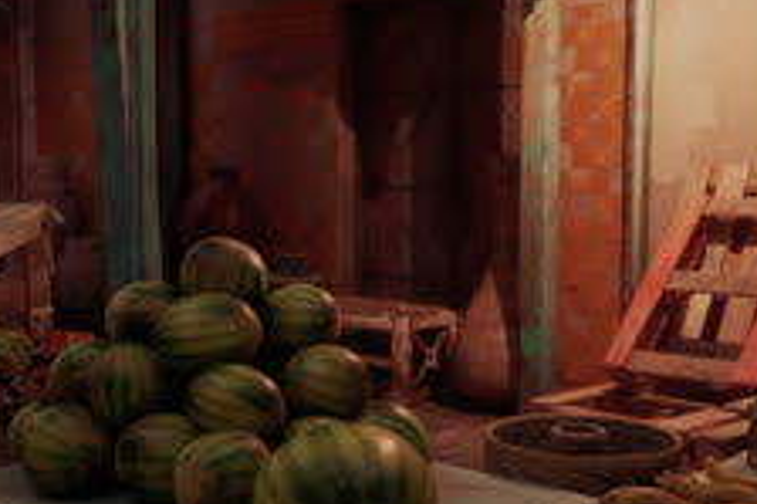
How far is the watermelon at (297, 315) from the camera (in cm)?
304.9
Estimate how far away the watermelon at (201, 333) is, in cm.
285.6
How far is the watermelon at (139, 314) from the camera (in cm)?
305.3
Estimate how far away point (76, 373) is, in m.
3.010
